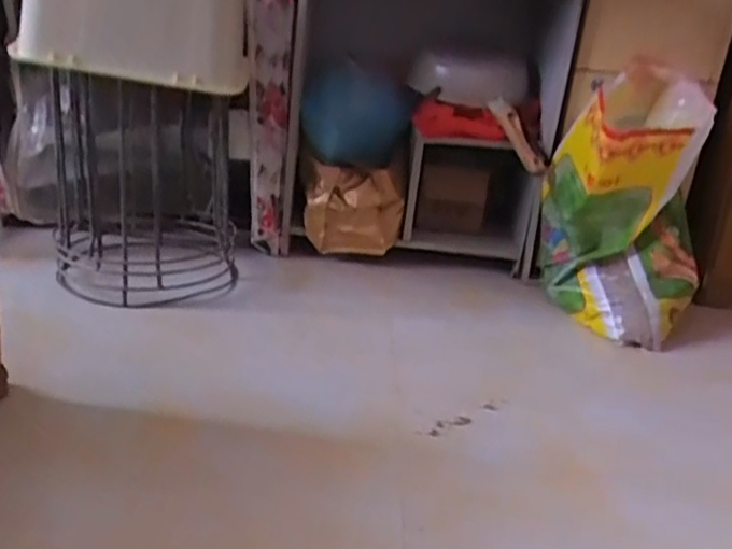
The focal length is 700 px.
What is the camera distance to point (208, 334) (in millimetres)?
1113

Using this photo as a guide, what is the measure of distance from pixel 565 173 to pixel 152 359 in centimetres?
75.9

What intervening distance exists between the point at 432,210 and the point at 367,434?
575mm

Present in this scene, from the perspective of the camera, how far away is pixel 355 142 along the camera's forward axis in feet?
4.786

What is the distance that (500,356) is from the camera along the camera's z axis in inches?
42.21

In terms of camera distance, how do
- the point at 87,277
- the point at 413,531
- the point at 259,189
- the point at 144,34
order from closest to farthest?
the point at 413,531, the point at 144,34, the point at 87,277, the point at 259,189

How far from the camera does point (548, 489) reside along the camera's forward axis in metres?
0.902

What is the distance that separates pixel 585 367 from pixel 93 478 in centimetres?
72.0

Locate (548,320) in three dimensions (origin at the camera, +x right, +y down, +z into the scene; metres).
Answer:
(0.309, 0.078, 1.206)

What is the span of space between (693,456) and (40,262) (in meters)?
1.112

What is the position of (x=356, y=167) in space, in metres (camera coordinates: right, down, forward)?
(-0.018, -0.205, 1.342)

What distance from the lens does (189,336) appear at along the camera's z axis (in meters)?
1.101

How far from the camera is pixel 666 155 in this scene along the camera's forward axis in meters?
1.069

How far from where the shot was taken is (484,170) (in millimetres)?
1308

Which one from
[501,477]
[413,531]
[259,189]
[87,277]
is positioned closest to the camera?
[413,531]

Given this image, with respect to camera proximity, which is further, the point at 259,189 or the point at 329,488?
the point at 259,189

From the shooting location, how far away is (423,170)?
1.383m

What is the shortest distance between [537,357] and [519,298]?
0.991 ft

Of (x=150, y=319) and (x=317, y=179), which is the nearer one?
(x=150, y=319)

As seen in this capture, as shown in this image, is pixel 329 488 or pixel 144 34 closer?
pixel 329 488

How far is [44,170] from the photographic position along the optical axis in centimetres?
132.9

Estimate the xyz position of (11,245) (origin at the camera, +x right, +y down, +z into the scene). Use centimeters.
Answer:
(-68.8, -5.5, 132.4)

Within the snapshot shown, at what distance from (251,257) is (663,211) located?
29.64 inches
